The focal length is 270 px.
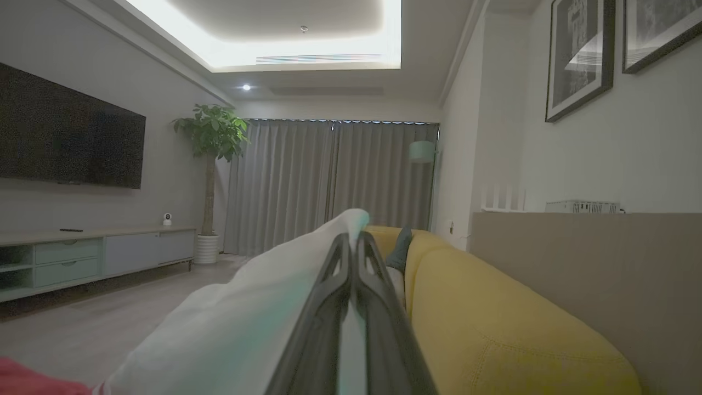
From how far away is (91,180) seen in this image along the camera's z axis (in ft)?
7.201

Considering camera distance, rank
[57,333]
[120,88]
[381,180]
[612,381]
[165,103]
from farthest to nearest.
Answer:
[381,180] > [165,103] > [120,88] > [57,333] > [612,381]

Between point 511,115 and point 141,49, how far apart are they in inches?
134.71

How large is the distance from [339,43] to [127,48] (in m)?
2.108

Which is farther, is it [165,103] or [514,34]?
[165,103]

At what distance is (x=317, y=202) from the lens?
3.928 meters

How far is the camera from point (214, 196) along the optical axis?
3.646 meters

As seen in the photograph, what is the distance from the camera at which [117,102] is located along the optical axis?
2452mm

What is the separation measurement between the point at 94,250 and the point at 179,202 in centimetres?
127.4

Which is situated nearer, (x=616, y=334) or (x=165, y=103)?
(x=616, y=334)

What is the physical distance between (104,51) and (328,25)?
2071 mm

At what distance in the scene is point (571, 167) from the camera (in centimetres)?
115.8

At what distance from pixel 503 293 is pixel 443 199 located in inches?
87.67

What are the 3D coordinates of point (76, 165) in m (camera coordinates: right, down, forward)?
(-2.207, -0.432, 2.073)

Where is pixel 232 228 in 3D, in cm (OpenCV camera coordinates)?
(-183.4, 14.2, 414.2)

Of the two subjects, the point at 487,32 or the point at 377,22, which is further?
the point at 377,22

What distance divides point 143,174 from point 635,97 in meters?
3.629

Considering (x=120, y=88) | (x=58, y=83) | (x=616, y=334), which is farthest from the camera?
(x=120, y=88)

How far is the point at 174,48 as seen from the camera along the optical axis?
2.831 m

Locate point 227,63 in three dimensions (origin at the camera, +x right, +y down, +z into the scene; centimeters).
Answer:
(-153.5, -192.4, 328.9)

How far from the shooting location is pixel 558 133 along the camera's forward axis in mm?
1277

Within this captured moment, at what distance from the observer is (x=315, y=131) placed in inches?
155.94

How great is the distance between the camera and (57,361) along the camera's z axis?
48.21 inches
